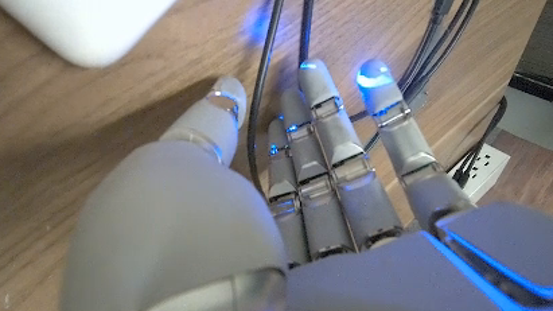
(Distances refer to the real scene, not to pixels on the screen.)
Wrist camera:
point column 70, row 100 → point column 148, row 89 length	3.0 centimetres
deeper of point column 148, row 89 and point column 511, row 2	Point column 511, row 2
depth at point column 144, row 76	12.4 centimetres
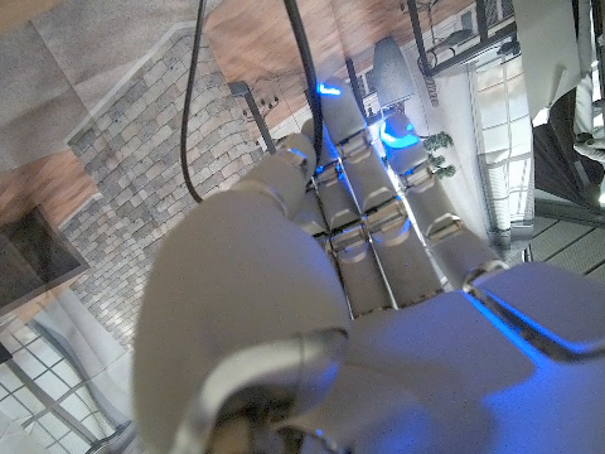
point column 557, row 24 → point column 279, row 139 length	151.9 centimetres
depth at point column 6, row 238	47.3 centimetres
